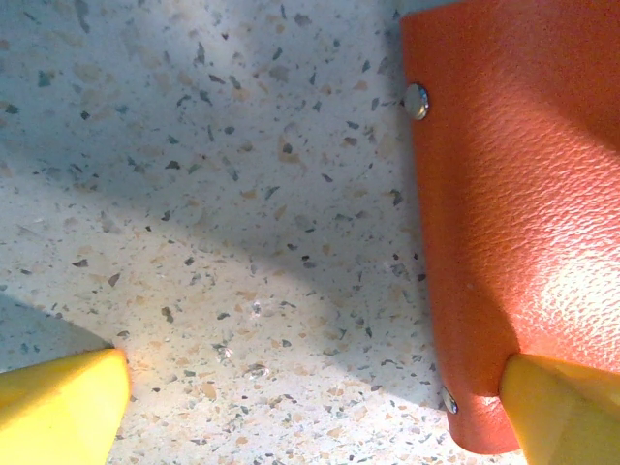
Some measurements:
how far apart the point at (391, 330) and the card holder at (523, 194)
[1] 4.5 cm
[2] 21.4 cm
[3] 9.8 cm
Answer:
1
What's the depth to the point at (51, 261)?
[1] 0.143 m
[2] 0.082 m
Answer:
2
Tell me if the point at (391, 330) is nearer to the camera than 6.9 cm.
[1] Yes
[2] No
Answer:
2
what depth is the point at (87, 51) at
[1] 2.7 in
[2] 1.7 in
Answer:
1
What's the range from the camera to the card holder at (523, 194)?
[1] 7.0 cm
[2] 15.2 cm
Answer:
1
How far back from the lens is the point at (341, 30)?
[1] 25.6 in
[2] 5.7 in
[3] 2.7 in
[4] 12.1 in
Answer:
3
